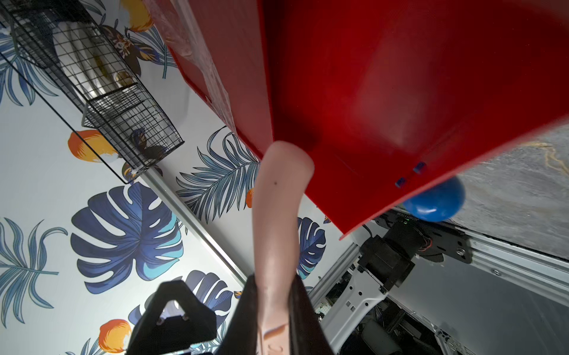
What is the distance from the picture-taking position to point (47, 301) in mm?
431

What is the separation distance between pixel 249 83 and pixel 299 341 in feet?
0.361

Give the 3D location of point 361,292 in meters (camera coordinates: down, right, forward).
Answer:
(0.217, 0.168, 0.388)

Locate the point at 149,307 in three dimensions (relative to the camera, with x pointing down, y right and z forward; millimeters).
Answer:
(110, -111, 176)

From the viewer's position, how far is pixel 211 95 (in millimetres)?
213

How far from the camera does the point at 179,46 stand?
0.201 metres

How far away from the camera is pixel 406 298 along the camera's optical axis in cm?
70.0

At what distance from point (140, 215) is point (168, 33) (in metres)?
0.427

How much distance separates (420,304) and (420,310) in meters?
0.050

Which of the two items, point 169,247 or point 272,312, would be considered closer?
point 272,312

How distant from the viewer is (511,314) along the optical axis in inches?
14.56

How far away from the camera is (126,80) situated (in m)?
0.328

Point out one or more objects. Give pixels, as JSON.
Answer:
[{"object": "pink knife", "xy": [277, 215]}]

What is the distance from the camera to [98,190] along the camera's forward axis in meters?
0.447

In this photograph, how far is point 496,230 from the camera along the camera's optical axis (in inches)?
11.79

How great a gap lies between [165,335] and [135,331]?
0.98 inches

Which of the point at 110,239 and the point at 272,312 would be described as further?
the point at 110,239

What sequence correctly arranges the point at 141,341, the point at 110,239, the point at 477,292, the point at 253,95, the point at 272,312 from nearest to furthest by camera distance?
the point at 272,312
the point at 253,95
the point at 141,341
the point at 477,292
the point at 110,239
